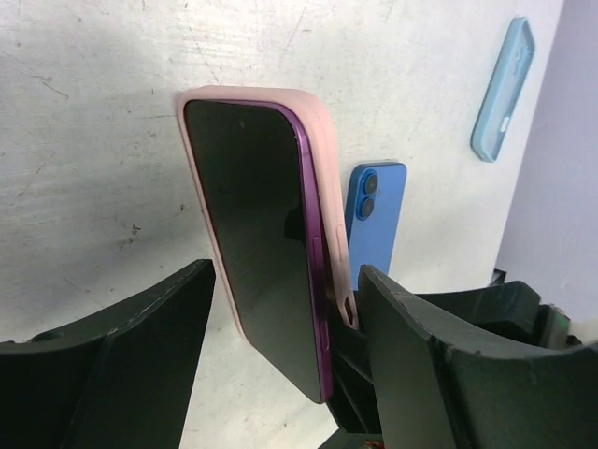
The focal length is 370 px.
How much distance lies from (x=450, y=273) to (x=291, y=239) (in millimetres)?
415

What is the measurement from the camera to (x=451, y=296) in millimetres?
164

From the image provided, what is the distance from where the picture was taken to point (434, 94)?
317mm

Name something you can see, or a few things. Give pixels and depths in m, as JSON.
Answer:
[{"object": "pink case", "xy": [327, 168], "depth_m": 0.121}, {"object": "purple phone", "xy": [263, 235], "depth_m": 0.152}, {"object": "held phone", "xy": [374, 229], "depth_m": 0.294}]

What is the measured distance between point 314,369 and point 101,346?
0.122m

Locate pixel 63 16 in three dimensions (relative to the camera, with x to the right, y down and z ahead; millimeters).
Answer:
(-78, -70, 121)

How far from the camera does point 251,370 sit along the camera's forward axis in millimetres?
247

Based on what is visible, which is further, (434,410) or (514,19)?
(514,19)

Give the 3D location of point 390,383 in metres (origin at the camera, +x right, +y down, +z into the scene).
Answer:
(0.026, 0.043, 0.103)

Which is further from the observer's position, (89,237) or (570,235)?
(570,235)

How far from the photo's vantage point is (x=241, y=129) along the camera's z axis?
5.13 inches

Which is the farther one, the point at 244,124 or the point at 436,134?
the point at 436,134

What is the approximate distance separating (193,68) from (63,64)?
5.1 cm

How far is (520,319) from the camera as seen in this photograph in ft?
0.448

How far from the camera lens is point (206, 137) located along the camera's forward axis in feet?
0.491

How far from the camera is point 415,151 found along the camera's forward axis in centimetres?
32.3

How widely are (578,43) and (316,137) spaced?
0.649 m

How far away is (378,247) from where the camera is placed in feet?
1.014
